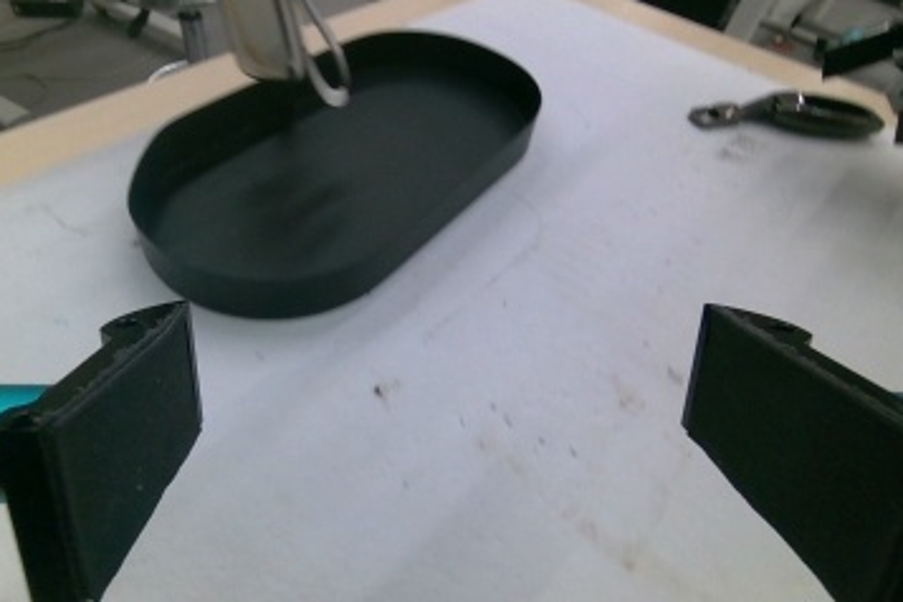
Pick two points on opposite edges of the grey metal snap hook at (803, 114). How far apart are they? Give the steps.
Real size ≈ 13.2 cm
Edges: (707, 106), (883, 121)
Apparent size = √((883 − 707)² + (121 − 106)²) = 177 px
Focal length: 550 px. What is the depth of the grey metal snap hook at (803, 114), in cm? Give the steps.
Depth = focal length × real size / apparent size = 550 × 13.2 / 177 = 41.0 cm
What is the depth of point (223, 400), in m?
0.240
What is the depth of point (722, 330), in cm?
9.0
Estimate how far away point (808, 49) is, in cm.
212.9
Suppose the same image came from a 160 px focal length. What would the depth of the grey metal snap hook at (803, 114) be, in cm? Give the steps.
Depth = focal length × real size / apparent size = 160 × 13.2 / 177 = 11.9 cm
